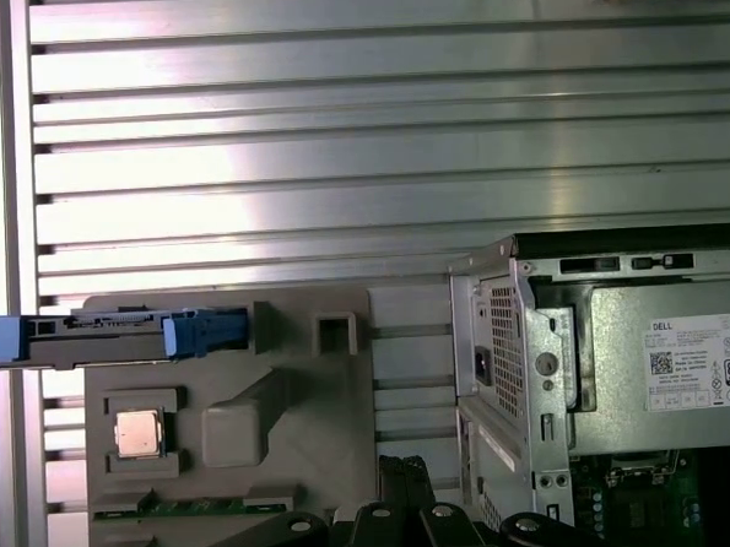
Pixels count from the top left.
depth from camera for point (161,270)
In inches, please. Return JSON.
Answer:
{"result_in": 14.9}
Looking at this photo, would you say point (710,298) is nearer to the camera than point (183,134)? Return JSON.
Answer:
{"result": true}
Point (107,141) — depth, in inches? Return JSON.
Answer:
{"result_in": 15.2}
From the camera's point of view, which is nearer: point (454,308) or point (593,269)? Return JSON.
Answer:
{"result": "point (593,269)"}
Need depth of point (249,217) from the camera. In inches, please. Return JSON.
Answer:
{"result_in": 15.0}
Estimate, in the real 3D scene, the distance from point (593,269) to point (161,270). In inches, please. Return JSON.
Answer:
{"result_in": 12.1}
